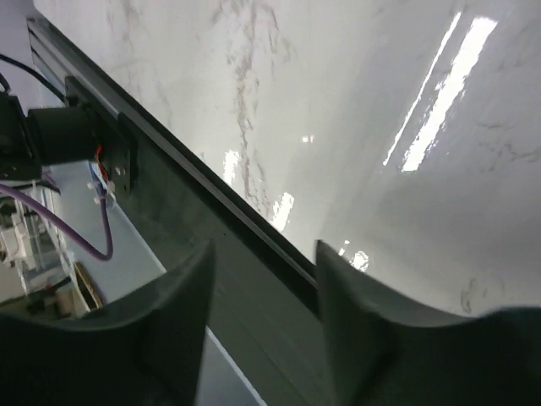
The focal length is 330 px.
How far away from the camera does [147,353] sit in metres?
0.065

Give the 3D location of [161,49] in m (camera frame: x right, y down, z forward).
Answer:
(-0.083, -0.120, 0.254)

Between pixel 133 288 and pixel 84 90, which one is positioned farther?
pixel 133 288

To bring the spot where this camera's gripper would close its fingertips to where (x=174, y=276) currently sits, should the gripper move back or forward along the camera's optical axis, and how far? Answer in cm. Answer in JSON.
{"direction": "back", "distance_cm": 4.6}

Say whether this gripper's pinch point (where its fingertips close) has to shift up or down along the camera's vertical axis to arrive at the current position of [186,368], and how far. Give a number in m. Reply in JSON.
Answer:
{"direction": "down", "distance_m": 0.026}

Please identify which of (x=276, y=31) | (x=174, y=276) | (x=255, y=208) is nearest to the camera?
(x=174, y=276)

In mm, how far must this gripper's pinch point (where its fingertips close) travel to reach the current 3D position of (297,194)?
48

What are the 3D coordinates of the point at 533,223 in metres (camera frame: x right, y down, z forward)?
(0.088, 0.007, 0.108)

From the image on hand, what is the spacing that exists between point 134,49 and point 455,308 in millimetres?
304

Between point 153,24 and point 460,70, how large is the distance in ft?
0.753

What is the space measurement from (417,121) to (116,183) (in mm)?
338

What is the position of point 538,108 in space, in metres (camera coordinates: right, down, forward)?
(0.082, -0.029, 0.100)

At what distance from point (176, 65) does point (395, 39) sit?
0.172m

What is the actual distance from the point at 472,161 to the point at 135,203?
328 millimetres

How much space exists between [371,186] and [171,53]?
18.6 cm

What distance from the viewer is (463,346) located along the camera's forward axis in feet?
0.134

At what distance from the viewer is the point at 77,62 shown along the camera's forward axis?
0.410 metres

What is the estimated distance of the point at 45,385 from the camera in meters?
0.041

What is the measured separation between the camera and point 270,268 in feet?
0.713

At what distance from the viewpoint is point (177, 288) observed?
92mm

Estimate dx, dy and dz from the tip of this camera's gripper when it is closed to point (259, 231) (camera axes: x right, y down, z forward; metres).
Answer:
(-0.004, -0.003, 0.070)

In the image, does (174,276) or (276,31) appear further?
(276,31)

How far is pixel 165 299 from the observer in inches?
3.33

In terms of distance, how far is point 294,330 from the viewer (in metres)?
0.212

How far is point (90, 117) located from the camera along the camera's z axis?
14.30 inches

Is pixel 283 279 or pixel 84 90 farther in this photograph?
pixel 84 90

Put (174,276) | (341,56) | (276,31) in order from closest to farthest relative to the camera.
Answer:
(174,276) → (341,56) → (276,31)
